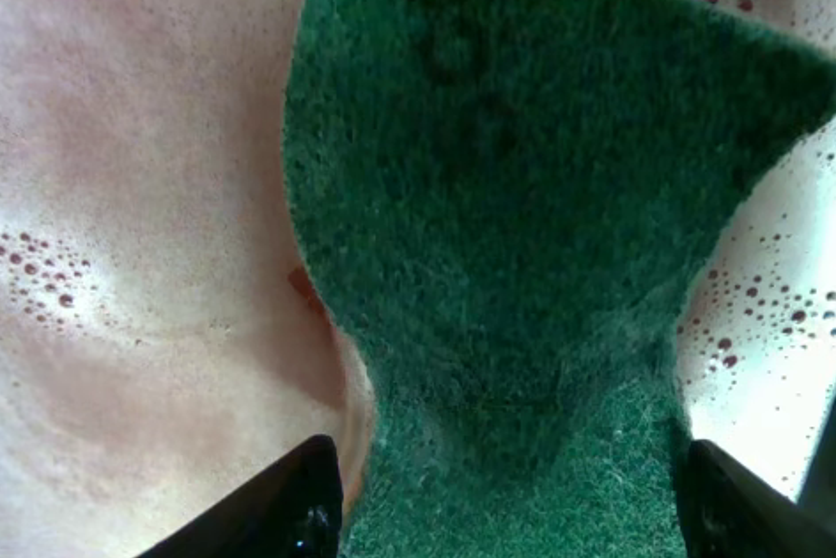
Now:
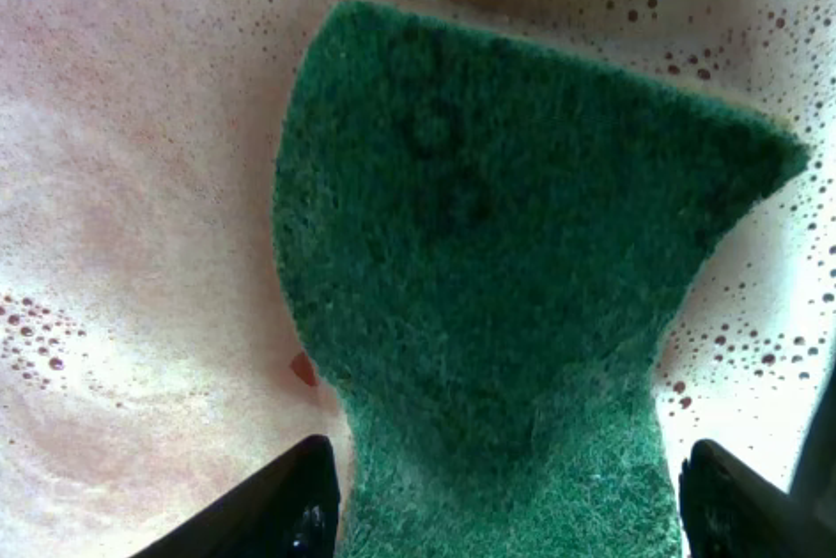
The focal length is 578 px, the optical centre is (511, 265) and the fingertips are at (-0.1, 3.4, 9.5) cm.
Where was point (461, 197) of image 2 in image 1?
[484, 126]
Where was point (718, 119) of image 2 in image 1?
[764, 43]
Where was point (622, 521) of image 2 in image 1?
[645, 478]
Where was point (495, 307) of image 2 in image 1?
[520, 248]
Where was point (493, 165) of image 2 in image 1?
[520, 91]
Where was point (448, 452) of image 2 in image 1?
[469, 405]
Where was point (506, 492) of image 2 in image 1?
[530, 448]
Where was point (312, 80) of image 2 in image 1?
out of view
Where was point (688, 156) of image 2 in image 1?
[730, 85]
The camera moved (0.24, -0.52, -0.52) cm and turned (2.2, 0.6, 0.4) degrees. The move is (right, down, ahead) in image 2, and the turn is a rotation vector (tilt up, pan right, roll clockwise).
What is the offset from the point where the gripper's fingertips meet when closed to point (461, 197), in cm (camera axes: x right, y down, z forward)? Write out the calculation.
Match in image 1: (484, 126)
Lens distortion: small
Without the rotation = (484, 126) rotated by (-2.2, -0.6, -0.4) degrees = (477, 149)
Shift in y = 149 - 197 = -48 px
Pixels from centre = 149 - 265 = -116 px
Depth = (focal length * move down - pixels from centre * move ahead) / shift = (578 * (-0.52) - (-116) * (-0.52)) / (-48) = (-300.56 - 60.32) / (-48) = -360.88 / (-48) = 7.5 cm
Right of the camera = (x - centre x) * depth / focal length = (461 - 511) * 7.5 / 578 = -0.6 cm
Down from the camera = (y - centre y) * depth / focal length = (197 - 265) * 7.5 / 578 = -0.9 cm
From the fingertips = (right, down, depth) - fingertips = (-0.6, -0.9, 7.5) - (-0.1, 3.4, 9.5) = (-0.5, -4.3, -2.0) cm
Between the fingers? no
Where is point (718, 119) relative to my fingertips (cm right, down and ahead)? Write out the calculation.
Match in image 1: (764, 43)
Lens distortion: small
Without the rotation = (764, 43) rotated by (-2.2, -0.6, -0.4) degrees = (752, 67)
Shift in y = 67 - 119 = -52 px
Pixels from centre = 67 - 265 = -198 px
Depth = (focal length * move down - pixels from centre * move ahead) / shift = (578 * (-0.52) - (-198) * (-0.52)) / (-52) = (-300.56 - 102.96) / (-52) = -403.52 / (-52) = 7.8 cm
Right of the camera = (x - centre x) * depth / focal length = (718 - 511) * 7.8 / 578 = 2.8 cm
Down from the camera = (y - centre y) * depth / focal length = (119 - 265) * 7.8 / 578 = -2.0 cm
From the fingertips = (right, down, depth) - fingertips = (2.8, -2.0, 7.8) - (-0.1, 3.4, 9.5) = (2.9, -5.4, -1.7) cm
Between the fingers? no
